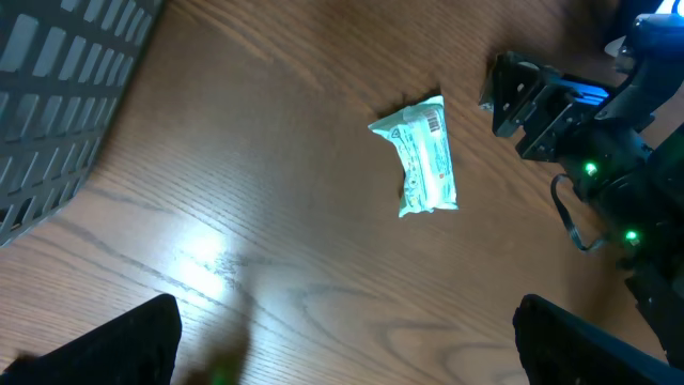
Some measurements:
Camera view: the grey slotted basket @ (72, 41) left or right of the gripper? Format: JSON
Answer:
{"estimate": "left"}
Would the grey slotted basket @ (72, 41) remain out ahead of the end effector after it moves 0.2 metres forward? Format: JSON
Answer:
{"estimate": false}
